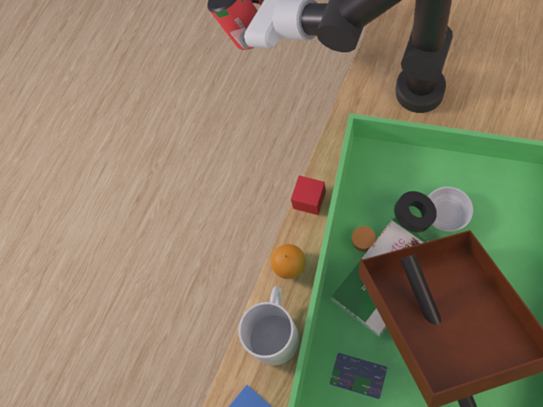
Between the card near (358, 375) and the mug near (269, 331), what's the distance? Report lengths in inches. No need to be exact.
7 inches
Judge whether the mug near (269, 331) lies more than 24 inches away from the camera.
yep
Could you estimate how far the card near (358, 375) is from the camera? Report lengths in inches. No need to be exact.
41 inches
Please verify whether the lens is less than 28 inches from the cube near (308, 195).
nope
